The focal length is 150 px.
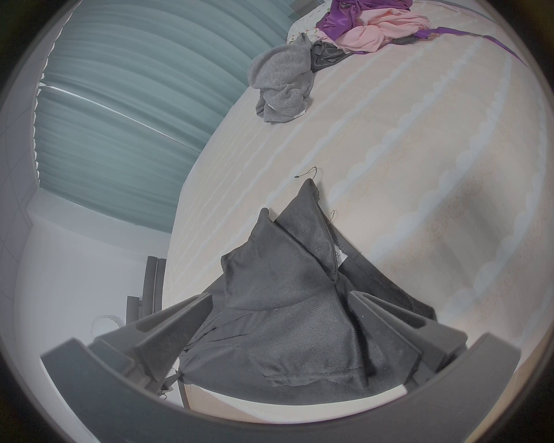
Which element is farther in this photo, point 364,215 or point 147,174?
point 147,174

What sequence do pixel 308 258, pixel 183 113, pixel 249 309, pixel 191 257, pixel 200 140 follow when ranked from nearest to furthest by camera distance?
pixel 308 258, pixel 249 309, pixel 191 257, pixel 183 113, pixel 200 140

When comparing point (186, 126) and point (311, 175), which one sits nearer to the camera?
point (311, 175)

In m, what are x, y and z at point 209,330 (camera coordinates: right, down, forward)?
(-0.134, 0.219, 0.243)

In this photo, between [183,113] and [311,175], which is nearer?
[311,175]

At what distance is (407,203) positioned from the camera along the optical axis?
104mm

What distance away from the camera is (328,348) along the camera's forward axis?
10.1cm

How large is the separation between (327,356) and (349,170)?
18.6 centimetres

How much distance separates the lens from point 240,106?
699 mm

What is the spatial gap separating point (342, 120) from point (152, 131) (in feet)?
5.63

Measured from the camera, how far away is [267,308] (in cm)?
16.4

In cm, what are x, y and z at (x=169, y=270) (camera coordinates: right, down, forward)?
(-59.6, 27.0, 70.1)

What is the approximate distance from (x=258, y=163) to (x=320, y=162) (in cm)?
15.7

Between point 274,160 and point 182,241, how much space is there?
60.0cm

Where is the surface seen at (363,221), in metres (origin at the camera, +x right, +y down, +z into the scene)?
(0.082, 0.000, 0.130)

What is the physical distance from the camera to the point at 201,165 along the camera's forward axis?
0.84 metres

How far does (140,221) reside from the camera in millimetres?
1801

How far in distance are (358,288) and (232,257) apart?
19.5cm

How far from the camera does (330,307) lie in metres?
0.11

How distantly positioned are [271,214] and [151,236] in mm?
2639

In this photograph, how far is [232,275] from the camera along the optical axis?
22.8 cm

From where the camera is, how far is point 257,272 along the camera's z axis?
0.629 ft

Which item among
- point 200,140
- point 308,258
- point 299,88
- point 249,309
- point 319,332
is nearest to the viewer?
point 319,332
